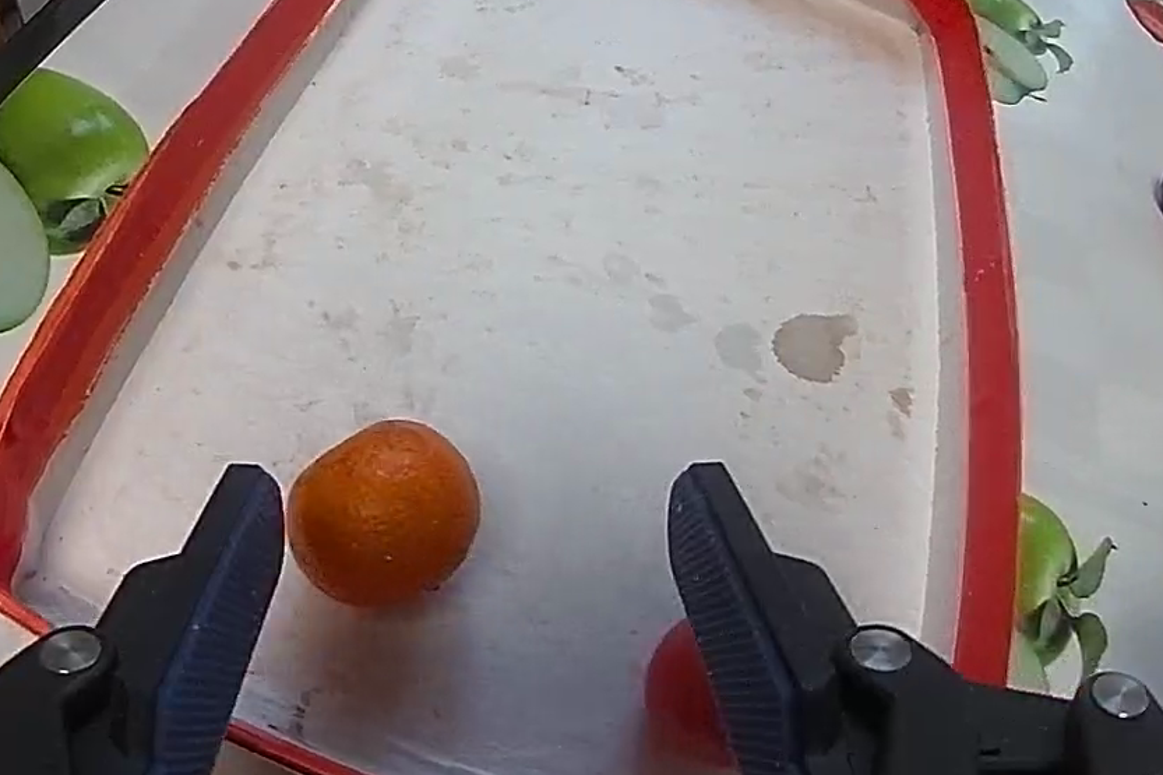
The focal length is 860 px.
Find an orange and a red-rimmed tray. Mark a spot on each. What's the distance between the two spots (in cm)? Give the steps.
Orange: pixel (384, 511), depth ≈ 14.1 cm
Red-rimmed tray: pixel (984, 182), depth ≈ 22.1 cm
Gap in the image plane ≈ 17.8 cm
Depth gap = 22.1 - 14.1 = 8.0 cm
Straight-line distance = √(gap in the image plane² + depth gap²) = √(17.8² + 8.0²) = 19.5 cm
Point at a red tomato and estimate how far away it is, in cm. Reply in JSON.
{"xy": [679, 693], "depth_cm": 13.6}
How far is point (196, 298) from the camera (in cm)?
19.7
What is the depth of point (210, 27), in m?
0.235
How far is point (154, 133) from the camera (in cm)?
21.8
